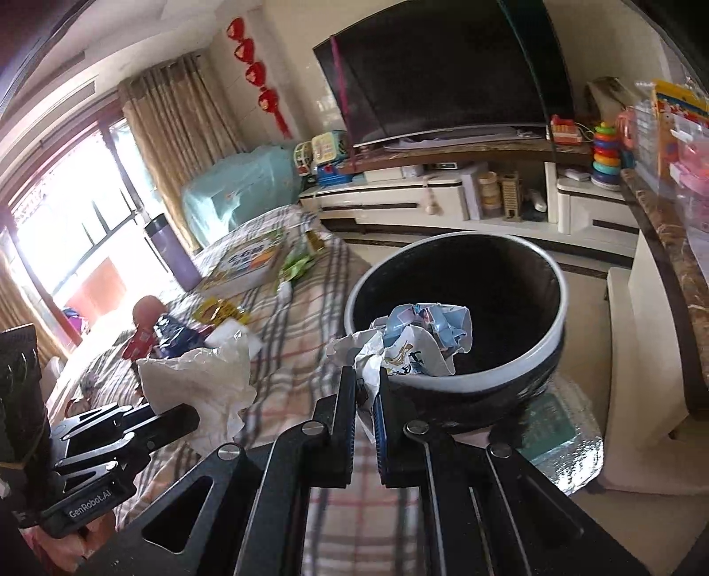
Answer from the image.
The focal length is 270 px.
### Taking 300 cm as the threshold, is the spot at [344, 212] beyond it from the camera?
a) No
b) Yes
a)

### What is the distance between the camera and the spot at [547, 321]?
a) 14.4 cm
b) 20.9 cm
b)

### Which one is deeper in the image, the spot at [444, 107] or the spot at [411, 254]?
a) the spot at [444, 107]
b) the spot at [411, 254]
a)

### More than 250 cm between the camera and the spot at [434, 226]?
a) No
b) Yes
a)

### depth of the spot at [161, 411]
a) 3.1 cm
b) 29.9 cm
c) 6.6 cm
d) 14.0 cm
d)

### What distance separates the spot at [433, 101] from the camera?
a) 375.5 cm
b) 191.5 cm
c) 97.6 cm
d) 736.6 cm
c)

